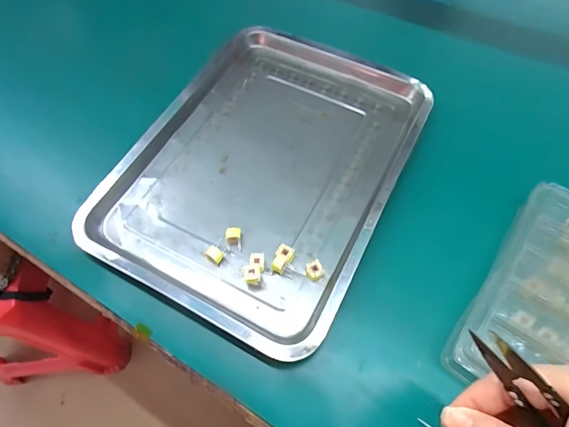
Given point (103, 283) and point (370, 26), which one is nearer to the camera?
point (103, 283)

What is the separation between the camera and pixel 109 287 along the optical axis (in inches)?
14.08

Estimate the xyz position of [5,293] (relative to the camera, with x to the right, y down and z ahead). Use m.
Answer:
(-0.511, 0.147, 0.645)

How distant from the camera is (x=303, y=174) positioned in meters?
0.429

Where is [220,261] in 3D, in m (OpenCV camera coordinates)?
(-0.066, 0.049, 0.368)

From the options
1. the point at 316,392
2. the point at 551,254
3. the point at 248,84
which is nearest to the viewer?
the point at 316,392

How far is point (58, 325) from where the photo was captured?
78.6cm

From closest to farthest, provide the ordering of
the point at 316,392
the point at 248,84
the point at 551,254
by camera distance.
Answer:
the point at 316,392 < the point at 551,254 < the point at 248,84

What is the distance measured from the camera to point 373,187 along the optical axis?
16.11 inches

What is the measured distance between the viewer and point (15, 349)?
98.6 cm

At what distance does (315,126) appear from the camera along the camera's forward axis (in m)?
0.458

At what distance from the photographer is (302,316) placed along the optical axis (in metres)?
0.344

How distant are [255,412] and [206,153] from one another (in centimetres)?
28.7

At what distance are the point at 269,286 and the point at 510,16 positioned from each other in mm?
523

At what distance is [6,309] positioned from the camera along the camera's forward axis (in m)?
0.650

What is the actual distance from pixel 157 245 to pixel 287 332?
16.7 centimetres

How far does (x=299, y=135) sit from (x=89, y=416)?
1.048m

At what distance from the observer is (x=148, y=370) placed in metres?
1.019

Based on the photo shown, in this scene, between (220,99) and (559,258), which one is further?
(220,99)

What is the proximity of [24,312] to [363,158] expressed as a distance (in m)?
0.703

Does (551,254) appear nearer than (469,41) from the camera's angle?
Yes

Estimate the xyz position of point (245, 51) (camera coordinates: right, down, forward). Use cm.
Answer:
(-5.7, -23.8, 52.6)

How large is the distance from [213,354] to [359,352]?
0.439 feet
